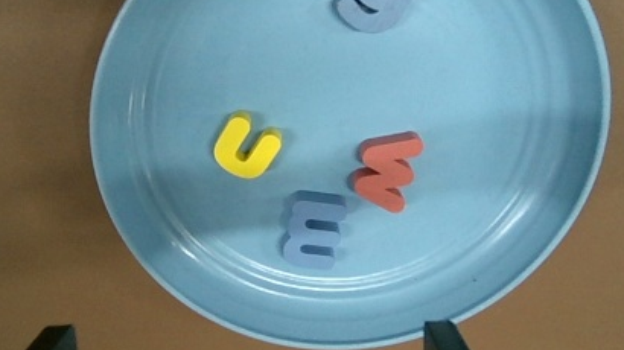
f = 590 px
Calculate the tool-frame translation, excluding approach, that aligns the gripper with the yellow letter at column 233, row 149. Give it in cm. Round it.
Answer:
Shift 1 cm to the left and 4 cm up.
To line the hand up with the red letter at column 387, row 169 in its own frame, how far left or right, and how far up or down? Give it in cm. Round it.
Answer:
The in-plane displacement from the gripper axis to the red letter at column 387, row 169 amounts to 5 cm to the right and 3 cm up.
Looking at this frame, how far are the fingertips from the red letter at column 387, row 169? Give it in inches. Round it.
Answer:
It measures 4 in.
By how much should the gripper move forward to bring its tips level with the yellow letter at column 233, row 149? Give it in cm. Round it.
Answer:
Roughly 8 cm.
